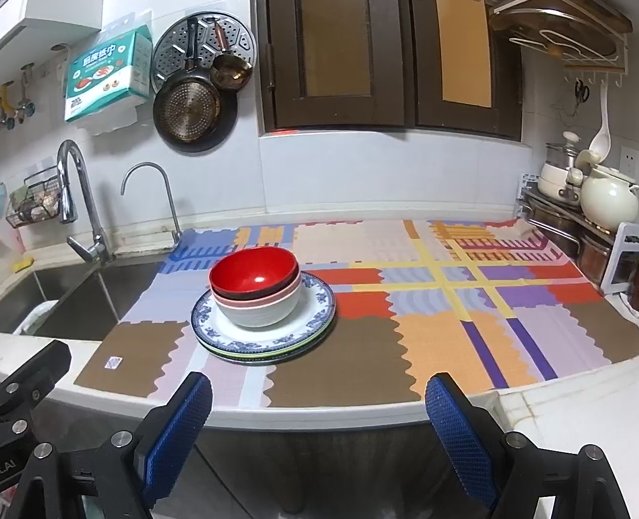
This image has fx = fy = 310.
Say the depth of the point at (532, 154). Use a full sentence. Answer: From where the picture was taken, the point at (532, 154) is about 71.7 centimetres away.
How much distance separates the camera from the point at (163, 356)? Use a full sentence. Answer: The image puts the point at (163, 356) at a depth of 39.3 centimetres.
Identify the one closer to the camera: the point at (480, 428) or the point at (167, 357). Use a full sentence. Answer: Comparing how far the point at (480, 428) and the point at (167, 357) are from the camera, the nearer is the point at (480, 428).
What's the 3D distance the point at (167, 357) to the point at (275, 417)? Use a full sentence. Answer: The actual distance between the point at (167, 357) and the point at (275, 417) is close to 19.0 centimetres.
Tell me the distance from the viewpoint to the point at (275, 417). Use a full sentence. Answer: The point at (275, 417) lies at roughly 31.3 centimetres from the camera.
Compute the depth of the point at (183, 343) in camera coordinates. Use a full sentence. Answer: Looking through the camera, the point at (183, 343) is about 41.8 centimetres away.
